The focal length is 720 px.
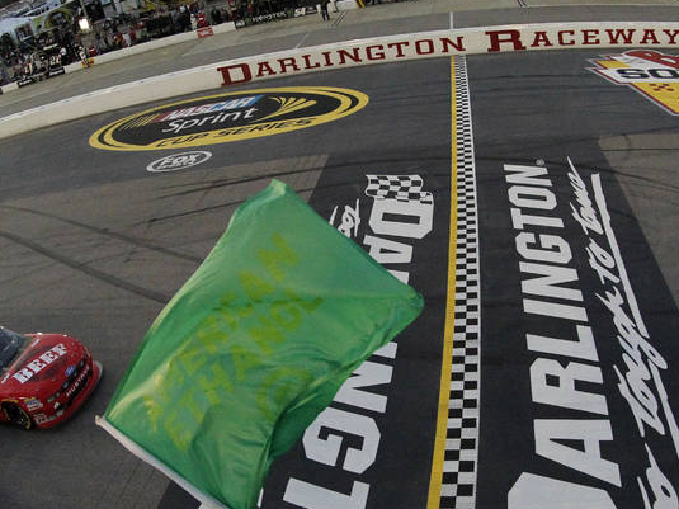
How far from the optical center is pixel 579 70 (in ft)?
72.0

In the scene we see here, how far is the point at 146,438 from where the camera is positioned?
4.02 metres

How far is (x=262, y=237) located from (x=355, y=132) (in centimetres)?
1455

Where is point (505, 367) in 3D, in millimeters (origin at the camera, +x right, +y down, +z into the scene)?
(2220, 1535, 9853)

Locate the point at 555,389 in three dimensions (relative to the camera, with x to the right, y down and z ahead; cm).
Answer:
(275, 174, 940)

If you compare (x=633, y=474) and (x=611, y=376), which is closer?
(x=633, y=474)

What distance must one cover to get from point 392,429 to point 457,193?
6.96m

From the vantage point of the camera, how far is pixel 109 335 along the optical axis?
1231 cm

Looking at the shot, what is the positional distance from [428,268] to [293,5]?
90.1 feet

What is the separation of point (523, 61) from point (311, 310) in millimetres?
20595

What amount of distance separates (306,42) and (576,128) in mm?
14419

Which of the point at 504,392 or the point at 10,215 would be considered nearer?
the point at 504,392

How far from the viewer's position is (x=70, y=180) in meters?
20.4

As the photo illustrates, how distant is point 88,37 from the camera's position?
47164 millimetres

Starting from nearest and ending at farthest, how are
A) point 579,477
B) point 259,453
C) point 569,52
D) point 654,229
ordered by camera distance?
point 259,453 < point 579,477 < point 654,229 < point 569,52

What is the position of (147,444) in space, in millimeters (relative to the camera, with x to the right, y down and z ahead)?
(-1085, 1075, 3976)

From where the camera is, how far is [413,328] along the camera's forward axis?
10939 mm

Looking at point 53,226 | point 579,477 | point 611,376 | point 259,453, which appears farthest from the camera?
point 53,226

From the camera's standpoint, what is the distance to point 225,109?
23.5 meters

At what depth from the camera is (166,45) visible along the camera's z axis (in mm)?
36566

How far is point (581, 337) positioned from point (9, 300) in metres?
10.9

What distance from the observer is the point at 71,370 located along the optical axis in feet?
34.6

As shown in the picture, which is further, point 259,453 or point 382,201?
point 382,201
